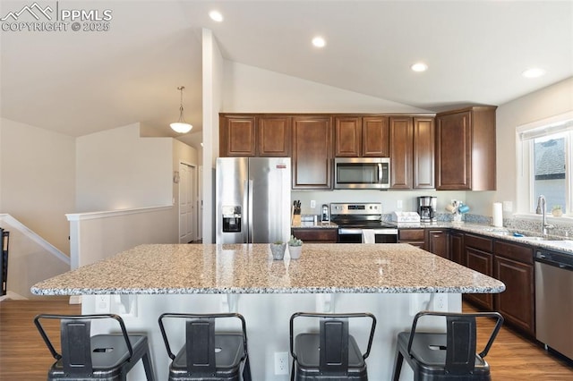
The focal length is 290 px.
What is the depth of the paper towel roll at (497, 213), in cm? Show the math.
Edge pixels: (497, 202), (497, 227)
Actual size ≈ 30.5 cm
Apparent size = 227 - 202 = 25 px
Distance = focal length * actual size / apparent size = 290 * 30.5 / 25 = 353.8 cm
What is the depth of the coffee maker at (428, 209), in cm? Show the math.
Edge pixels: (426, 195), (426, 220)
Actual size ≈ 35.0 cm
Apparent size = 220 - 195 = 25 px
Distance = focal length * actual size / apparent size = 290 * 35.0 / 25 = 406.0 cm
